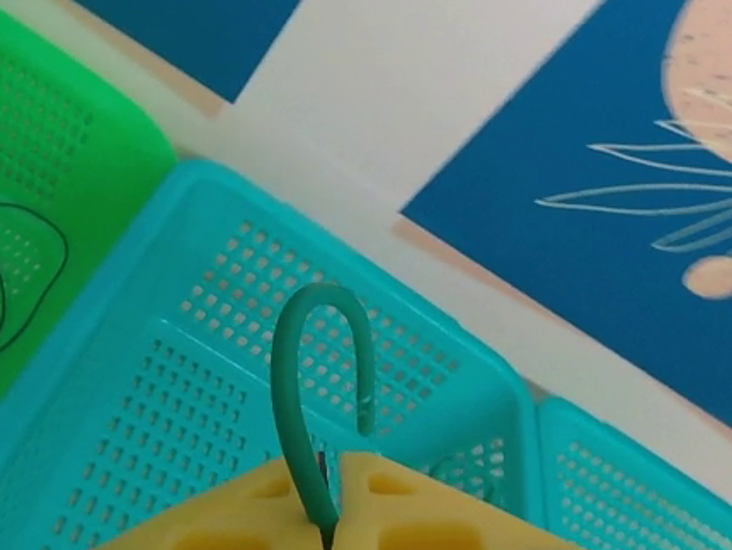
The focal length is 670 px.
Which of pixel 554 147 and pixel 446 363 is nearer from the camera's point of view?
pixel 554 147

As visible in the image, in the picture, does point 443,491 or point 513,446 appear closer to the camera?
point 443,491

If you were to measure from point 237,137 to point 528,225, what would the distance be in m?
0.190

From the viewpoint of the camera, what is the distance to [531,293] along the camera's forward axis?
1.522 feet

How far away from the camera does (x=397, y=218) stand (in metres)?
0.433

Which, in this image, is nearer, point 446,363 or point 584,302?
point 446,363

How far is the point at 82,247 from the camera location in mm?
395

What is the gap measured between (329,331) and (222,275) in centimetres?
7.6

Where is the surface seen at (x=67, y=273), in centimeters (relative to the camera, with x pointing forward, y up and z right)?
(38.8, 0.1, -17.8)

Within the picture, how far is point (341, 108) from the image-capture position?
0.386m

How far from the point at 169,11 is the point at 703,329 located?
40.1 centimetres

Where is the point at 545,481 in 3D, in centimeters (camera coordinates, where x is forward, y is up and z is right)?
(38.8, -11.5, 10.0)

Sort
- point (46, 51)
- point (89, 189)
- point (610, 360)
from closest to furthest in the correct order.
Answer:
1. point (46, 51)
2. point (89, 189)
3. point (610, 360)

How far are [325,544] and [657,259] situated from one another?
1.362ft

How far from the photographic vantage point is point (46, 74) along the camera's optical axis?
0.360 m

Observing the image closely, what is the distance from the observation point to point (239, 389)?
16.55 inches

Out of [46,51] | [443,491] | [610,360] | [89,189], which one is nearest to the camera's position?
[443,491]

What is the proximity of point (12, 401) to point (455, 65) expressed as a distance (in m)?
0.271

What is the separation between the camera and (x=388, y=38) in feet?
1.174

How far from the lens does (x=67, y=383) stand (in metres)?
0.253

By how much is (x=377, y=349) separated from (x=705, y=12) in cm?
25.8

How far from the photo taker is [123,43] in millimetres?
370

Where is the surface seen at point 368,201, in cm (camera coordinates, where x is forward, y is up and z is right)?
(42.7, 4.7, 0.1)
